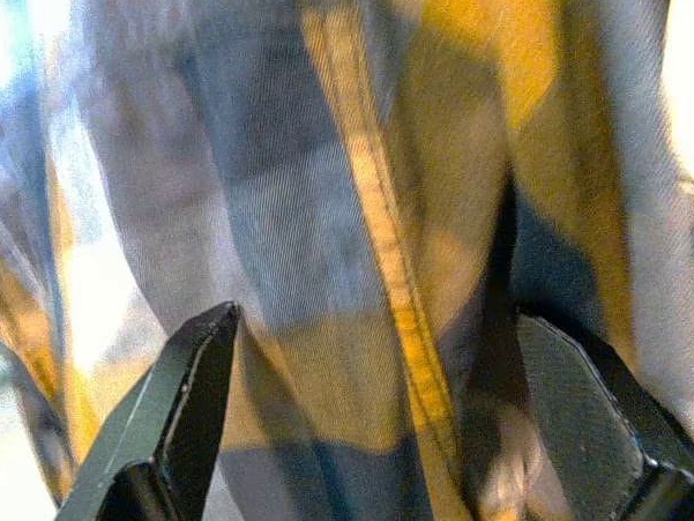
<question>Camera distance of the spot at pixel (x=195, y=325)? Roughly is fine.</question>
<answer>Approximately 0.10 metres.</answer>
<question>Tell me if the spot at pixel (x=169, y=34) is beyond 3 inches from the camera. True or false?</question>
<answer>true</answer>
